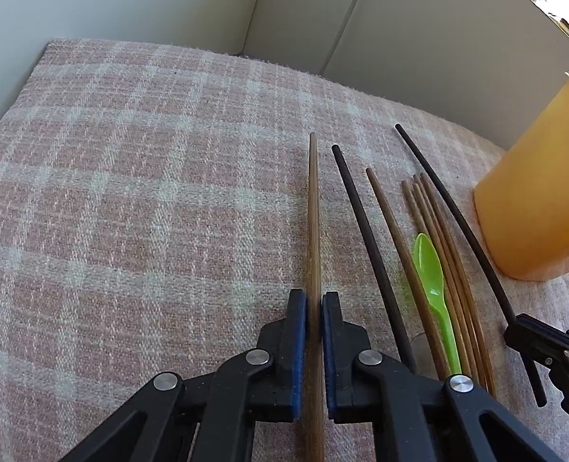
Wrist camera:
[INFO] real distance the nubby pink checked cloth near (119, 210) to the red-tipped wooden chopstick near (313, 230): 0.095 meters
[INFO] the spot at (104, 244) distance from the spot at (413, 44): 0.413 meters
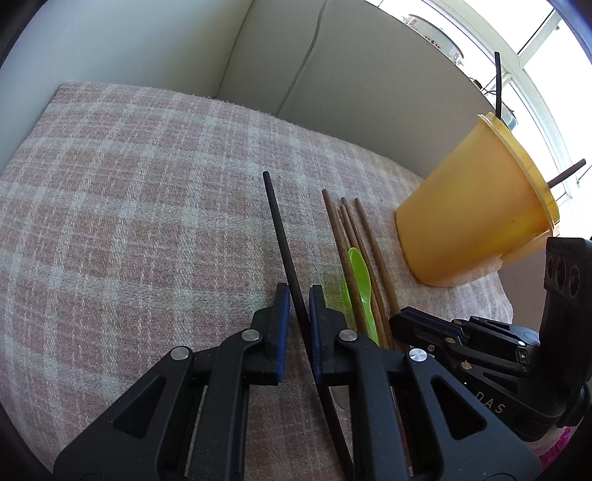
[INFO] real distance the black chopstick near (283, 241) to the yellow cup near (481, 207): 0.143 meters
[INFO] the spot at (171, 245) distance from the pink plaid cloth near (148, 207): 0.027 meters
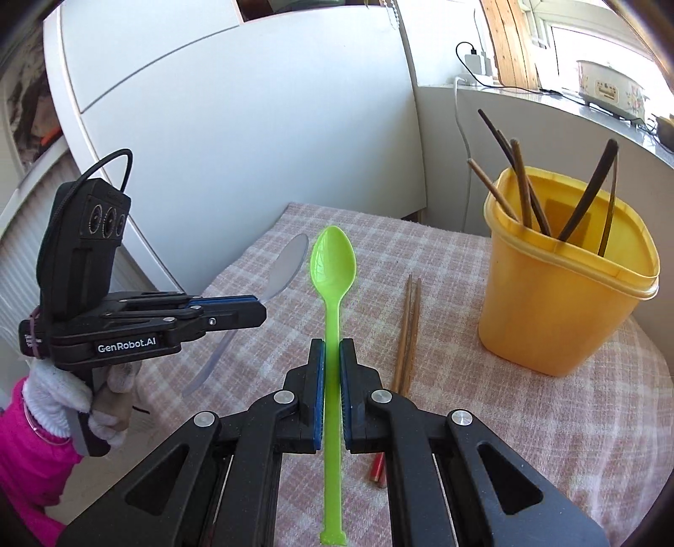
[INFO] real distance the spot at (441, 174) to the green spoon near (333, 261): 0.487 meters
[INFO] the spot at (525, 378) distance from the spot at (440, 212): 0.485 meters
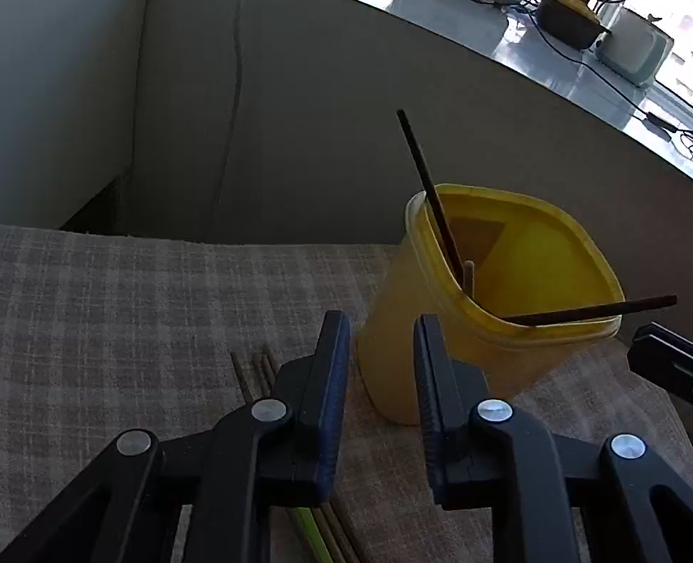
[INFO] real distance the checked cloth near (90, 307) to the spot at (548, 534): 0.304 meters
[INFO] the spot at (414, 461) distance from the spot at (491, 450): 0.231 meters
